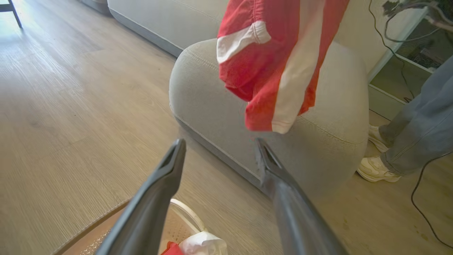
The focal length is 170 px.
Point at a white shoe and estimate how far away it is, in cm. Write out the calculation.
Location: (373, 171)
Endpoints: (369, 181), (384, 165)
Apparent span = √((384 − 369)² + (181 − 165)²) = 22 px
Actual span ≈ 9.5 cm
Distance from the camera = focal length × actual span / apparent span = 170 × 9.5 / 22 = 73.4 cm
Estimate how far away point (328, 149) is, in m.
0.359
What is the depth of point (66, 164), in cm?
50.4
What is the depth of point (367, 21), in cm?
129.7
